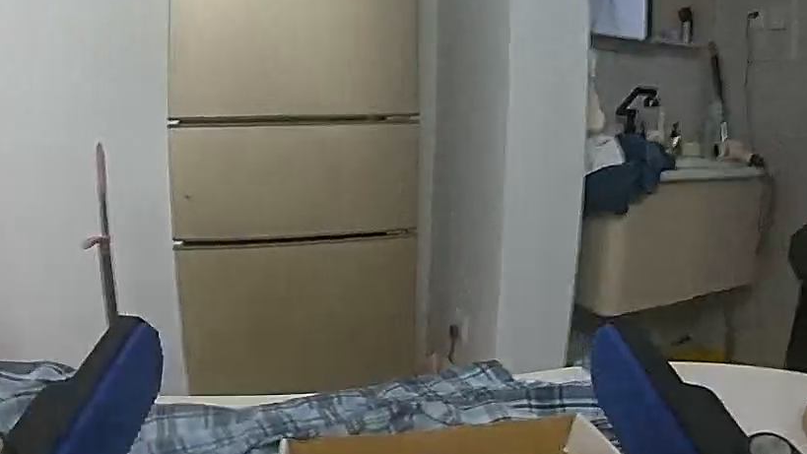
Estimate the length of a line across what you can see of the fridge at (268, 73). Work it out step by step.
Real span ≈ 51.4 cm
Edge pixels: (169, 73), (417, 73)
Apparent span = 417 - 169 = 248 px
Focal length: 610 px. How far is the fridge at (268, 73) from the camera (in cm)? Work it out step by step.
Distance from the camera = focal length * real span / apparent span = 610 * 51.4 / 248 = 126.4 cm
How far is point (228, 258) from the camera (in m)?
1.215
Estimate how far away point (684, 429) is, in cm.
8.4
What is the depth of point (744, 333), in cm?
200.5
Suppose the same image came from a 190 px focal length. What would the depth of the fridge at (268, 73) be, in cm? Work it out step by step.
Distance from the camera = focal length * real span / apparent span = 190 * 51.4 / 248 = 39.4 cm
